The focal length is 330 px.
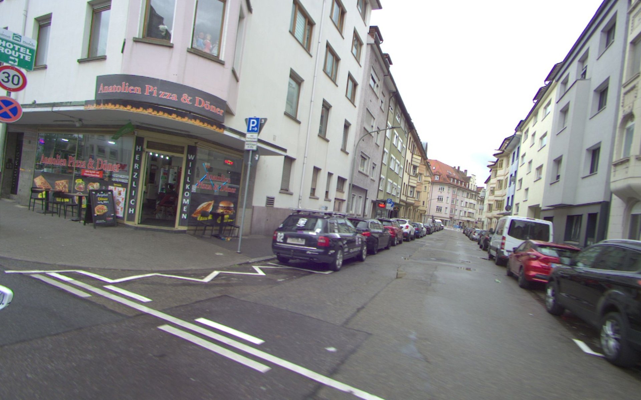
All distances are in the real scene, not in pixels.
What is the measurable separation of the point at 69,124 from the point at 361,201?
20494 mm

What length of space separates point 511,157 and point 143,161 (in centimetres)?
5127

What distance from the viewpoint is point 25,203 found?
1243 cm

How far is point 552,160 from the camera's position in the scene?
2277 cm

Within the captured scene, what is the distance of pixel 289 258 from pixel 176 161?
915 centimetres

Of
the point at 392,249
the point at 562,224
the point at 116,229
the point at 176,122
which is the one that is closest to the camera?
the point at 176,122

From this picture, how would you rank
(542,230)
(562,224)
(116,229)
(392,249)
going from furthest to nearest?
(562,224) > (392,249) > (542,230) > (116,229)

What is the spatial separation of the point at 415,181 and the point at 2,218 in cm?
4927

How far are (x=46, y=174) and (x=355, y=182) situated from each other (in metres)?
17.4

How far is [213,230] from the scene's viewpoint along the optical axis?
10.8m

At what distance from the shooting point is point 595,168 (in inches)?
726

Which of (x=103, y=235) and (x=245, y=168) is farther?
(x=245, y=168)

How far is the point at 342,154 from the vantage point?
21.5m

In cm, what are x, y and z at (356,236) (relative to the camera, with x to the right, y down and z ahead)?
(111, 85, 1054)

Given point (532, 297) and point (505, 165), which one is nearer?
point (532, 297)

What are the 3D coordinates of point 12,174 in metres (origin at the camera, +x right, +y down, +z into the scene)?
(-12.77, -1.37, 13.60)

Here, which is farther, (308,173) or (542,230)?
(308,173)

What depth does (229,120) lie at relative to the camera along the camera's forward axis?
10.9 m

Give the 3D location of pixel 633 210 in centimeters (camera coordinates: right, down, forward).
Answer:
(1306, 6, 1382)

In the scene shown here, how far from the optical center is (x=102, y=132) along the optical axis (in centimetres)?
1027

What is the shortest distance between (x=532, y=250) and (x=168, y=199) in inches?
497

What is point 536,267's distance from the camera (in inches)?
373

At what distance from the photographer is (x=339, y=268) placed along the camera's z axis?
29.2ft
